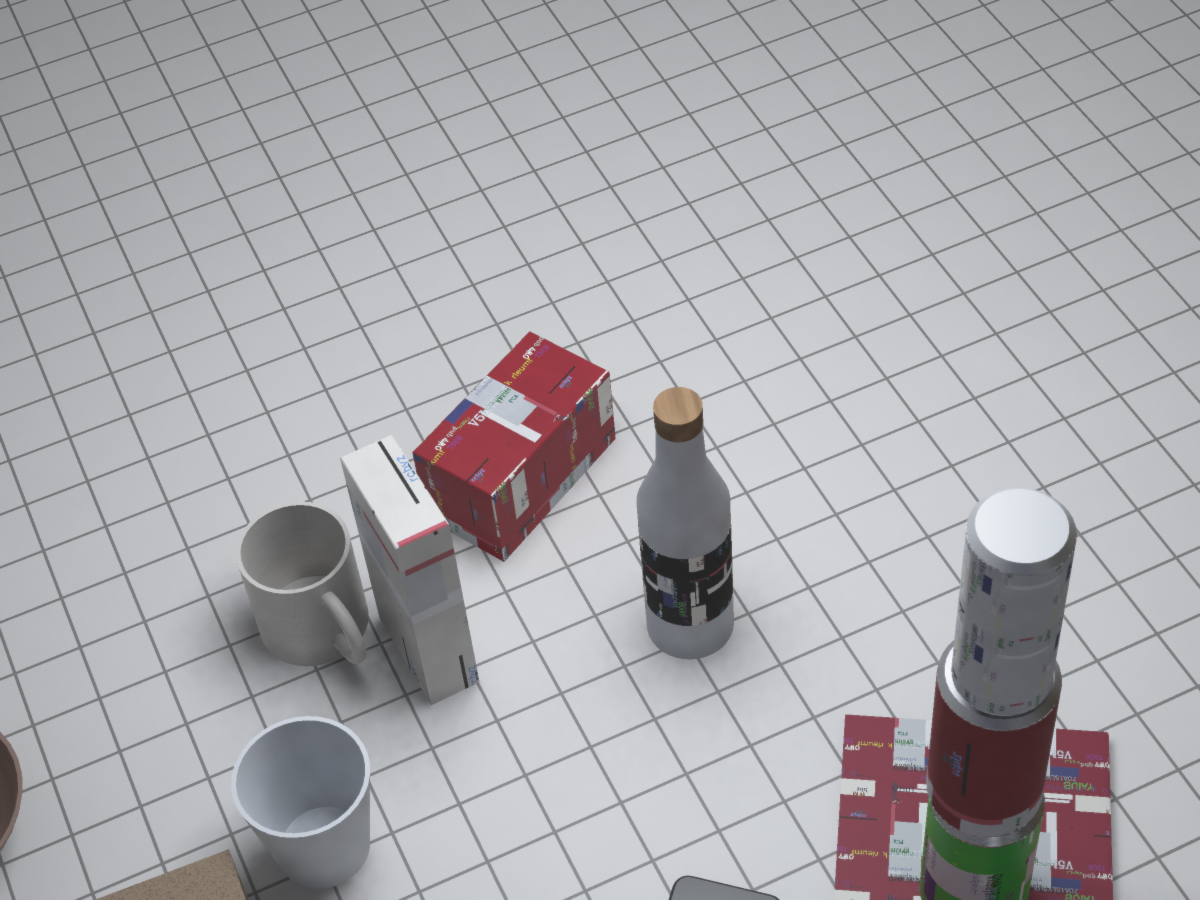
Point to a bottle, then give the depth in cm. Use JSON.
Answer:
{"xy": [685, 535], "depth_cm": 139.2}

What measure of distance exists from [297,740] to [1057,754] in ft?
1.595

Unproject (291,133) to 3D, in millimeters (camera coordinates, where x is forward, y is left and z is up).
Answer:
(1858, 259, 266)

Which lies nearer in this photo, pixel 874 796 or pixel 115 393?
pixel 874 796

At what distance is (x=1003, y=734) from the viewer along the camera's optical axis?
1165 millimetres

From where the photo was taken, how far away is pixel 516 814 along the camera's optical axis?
4.701 feet

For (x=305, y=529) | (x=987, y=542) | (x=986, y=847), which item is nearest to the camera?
(x=987, y=542)

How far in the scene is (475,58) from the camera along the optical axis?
6.244 feet

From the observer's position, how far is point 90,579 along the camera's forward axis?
1.576 meters

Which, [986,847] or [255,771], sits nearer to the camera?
[986,847]

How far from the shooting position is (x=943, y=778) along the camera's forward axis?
1228mm

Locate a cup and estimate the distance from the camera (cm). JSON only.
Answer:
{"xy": [306, 796], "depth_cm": 143.1}

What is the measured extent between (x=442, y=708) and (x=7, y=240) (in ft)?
1.958

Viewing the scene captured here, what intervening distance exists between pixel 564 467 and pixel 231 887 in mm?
396

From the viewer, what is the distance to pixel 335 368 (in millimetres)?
1688

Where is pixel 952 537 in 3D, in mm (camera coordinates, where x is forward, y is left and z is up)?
(1550, -247, -61)

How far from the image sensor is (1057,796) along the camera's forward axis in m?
1.406

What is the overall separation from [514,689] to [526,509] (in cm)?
13.4

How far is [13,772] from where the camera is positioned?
1435 millimetres
